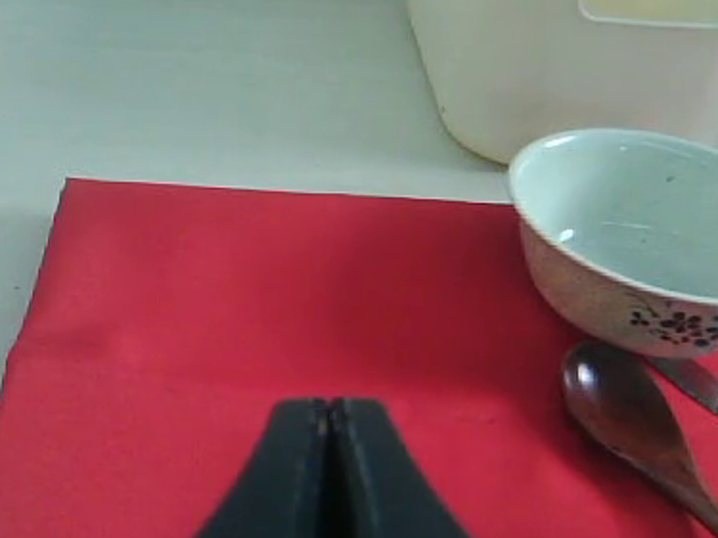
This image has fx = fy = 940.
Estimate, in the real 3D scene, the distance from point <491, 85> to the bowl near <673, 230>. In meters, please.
0.119m

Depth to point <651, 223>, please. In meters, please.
0.427m

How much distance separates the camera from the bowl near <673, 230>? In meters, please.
0.421m

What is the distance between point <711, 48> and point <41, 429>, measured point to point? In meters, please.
0.340m

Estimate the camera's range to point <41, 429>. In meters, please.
0.316m

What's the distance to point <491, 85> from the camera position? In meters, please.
0.478m

